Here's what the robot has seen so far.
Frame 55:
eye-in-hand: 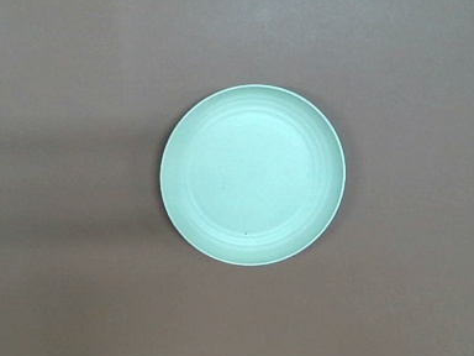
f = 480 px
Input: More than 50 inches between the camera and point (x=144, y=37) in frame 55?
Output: no
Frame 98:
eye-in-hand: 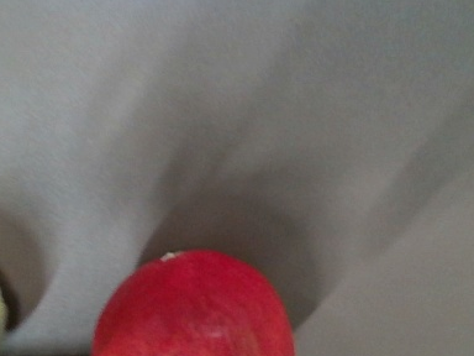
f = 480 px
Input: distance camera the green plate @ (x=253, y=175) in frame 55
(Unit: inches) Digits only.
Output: 23.7
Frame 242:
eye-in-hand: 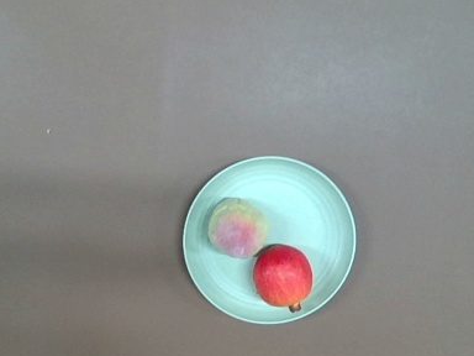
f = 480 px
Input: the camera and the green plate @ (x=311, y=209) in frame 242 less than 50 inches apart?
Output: yes
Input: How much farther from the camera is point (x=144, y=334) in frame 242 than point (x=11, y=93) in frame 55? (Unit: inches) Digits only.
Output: 3.7
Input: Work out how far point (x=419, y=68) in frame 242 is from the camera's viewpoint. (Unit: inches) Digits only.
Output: 24.5
